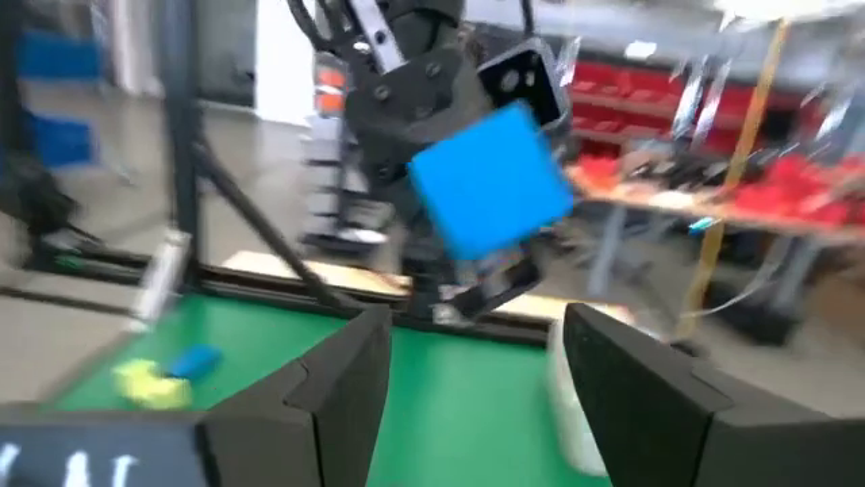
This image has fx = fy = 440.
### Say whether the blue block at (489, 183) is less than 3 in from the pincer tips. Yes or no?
yes

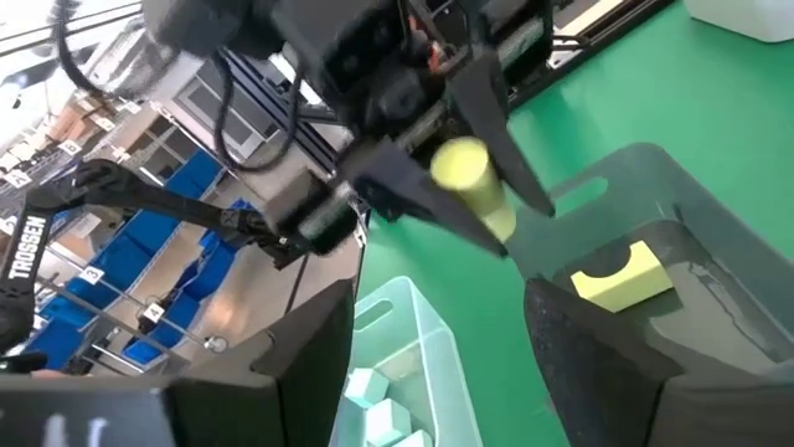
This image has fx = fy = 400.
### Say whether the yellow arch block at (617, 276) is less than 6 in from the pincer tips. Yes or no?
no

